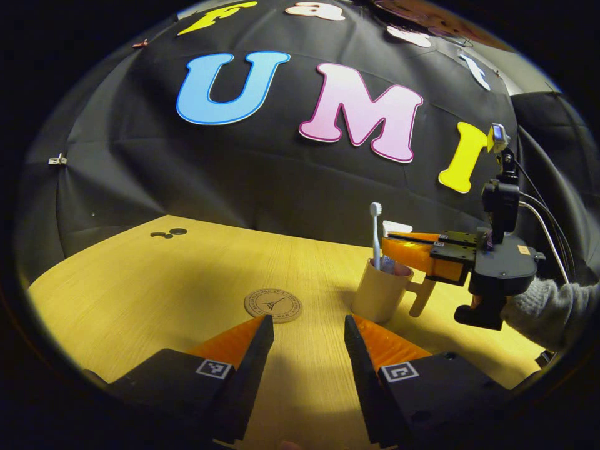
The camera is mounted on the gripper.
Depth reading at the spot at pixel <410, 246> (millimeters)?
229
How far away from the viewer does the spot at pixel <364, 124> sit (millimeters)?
472
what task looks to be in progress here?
gripping the cup or its contents
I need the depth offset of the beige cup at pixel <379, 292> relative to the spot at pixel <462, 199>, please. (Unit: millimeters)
-291
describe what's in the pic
A fisheye view over a wooden table with a round coaster and a mug holding a toothbrush, a second gripper with orange fingers reaching to the mug from the right, and colourful letters on a black cloth behind.
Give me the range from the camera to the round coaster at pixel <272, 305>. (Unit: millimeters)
290
